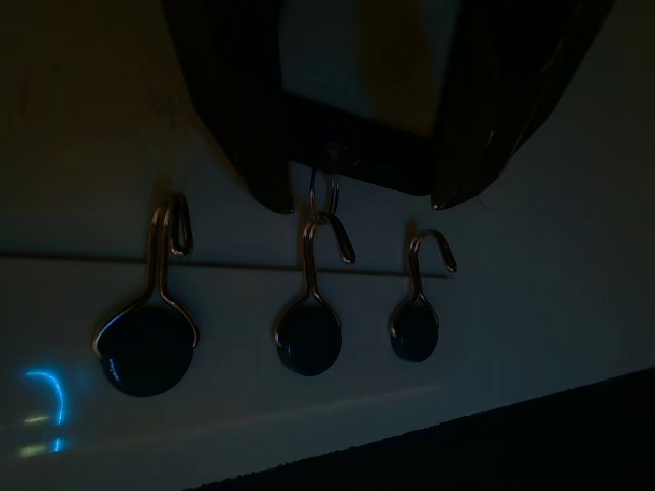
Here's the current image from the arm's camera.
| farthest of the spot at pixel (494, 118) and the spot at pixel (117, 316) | The spot at pixel (117, 316) |
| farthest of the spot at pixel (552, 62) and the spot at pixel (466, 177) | The spot at pixel (466, 177) |
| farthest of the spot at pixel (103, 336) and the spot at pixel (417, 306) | The spot at pixel (417, 306) |
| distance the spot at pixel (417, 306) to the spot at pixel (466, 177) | 8.6 cm |
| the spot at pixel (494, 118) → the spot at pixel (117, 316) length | 10.0 cm |
